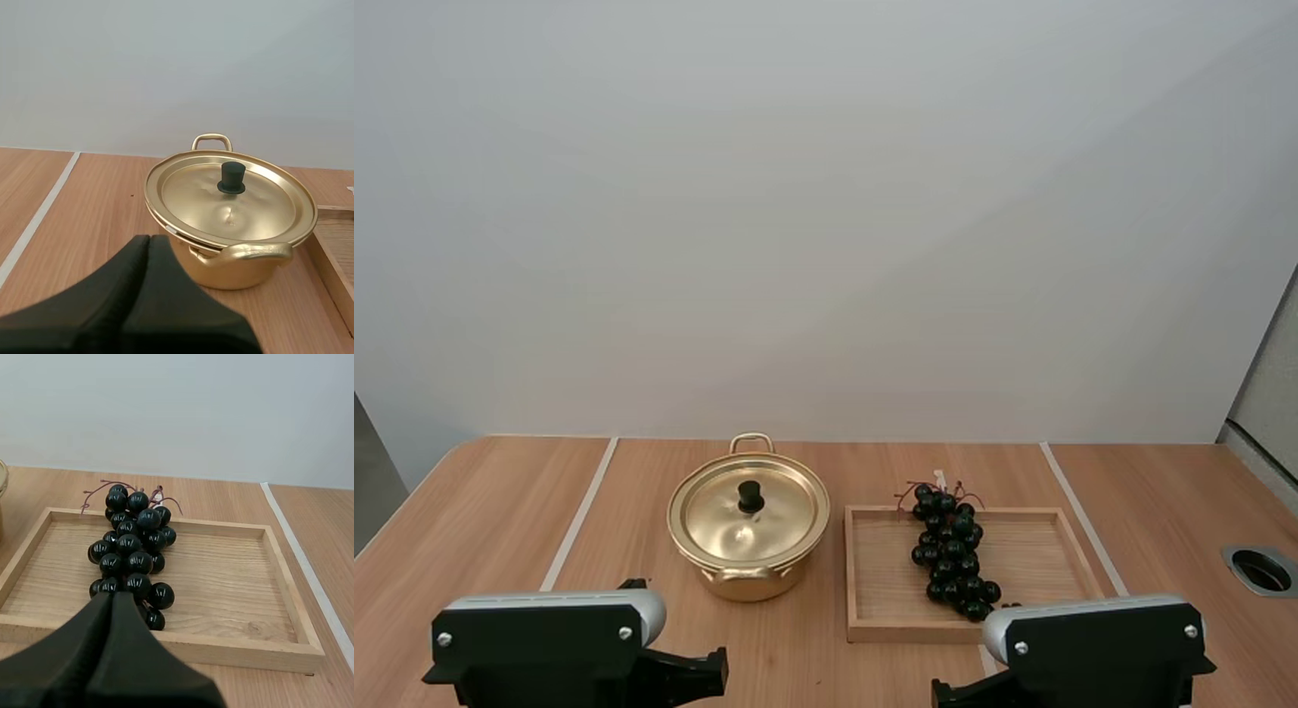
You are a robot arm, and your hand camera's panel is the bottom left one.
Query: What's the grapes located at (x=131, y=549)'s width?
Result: Around 20 millimeters.
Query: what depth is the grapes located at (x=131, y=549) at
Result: Around 251 millimeters.
